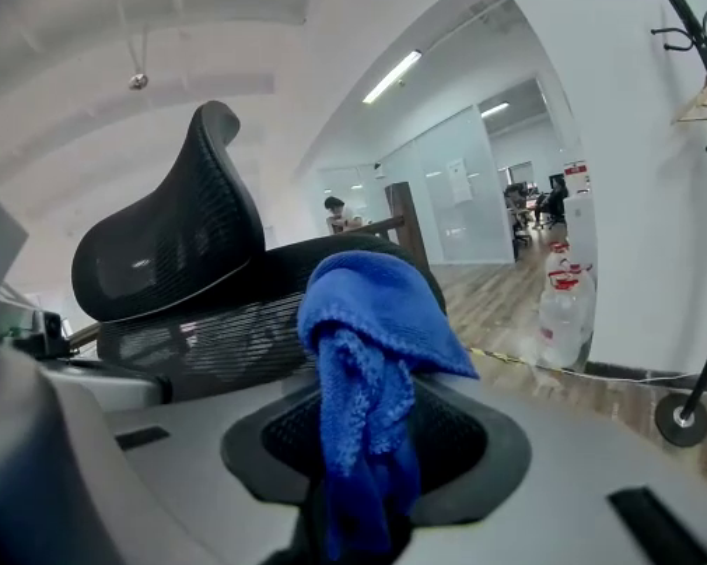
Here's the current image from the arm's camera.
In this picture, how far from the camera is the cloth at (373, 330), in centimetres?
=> 8.8 centimetres
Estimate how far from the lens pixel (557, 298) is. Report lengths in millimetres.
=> 839 millimetres
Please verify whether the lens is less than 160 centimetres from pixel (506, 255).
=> No
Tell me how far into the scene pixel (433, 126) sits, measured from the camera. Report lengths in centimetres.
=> 270.2 centimetres
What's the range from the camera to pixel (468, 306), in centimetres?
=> 199.1 centimetres
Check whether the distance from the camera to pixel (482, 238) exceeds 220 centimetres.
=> Yes
